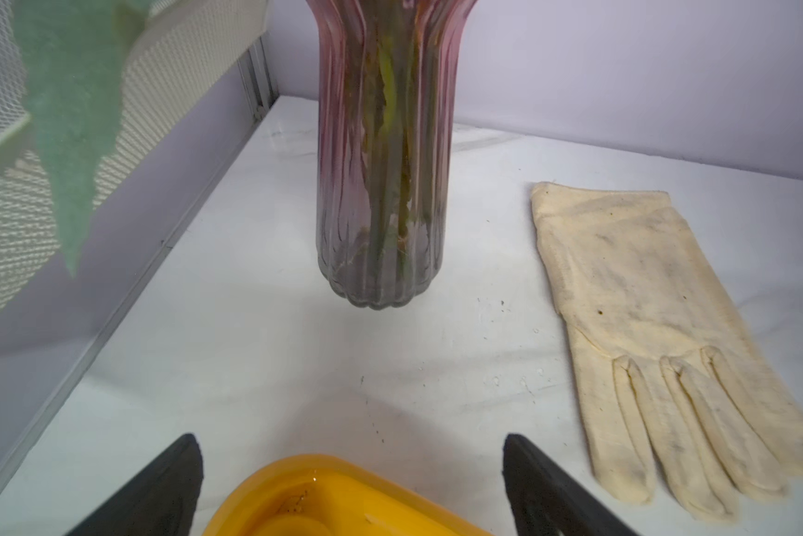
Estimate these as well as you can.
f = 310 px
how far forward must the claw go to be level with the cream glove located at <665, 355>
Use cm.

11.4

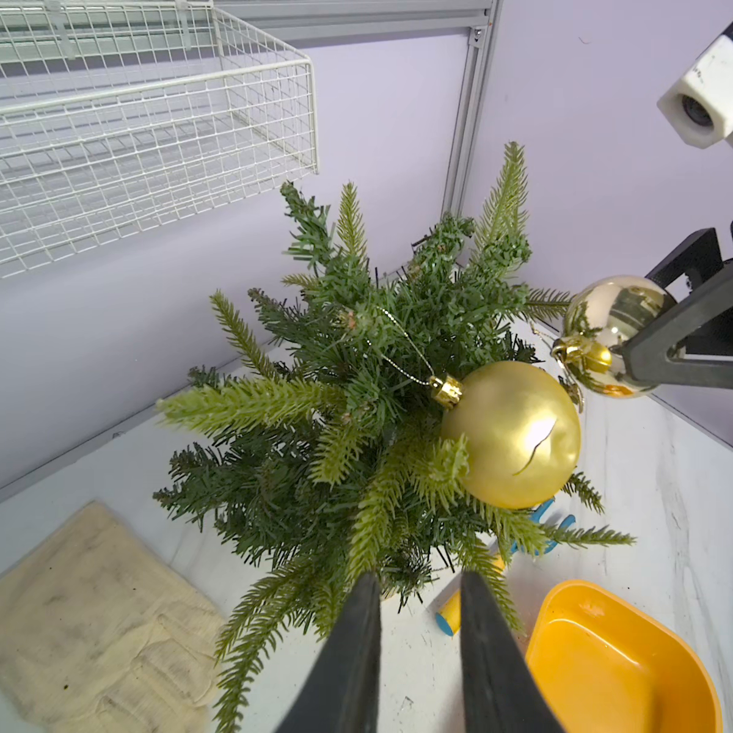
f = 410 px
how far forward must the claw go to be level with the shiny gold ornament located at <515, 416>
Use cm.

6.8

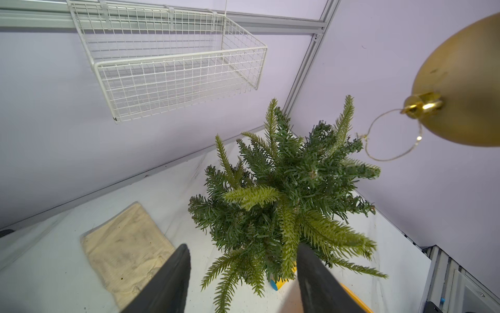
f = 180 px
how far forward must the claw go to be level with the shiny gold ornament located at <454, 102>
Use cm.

2.1

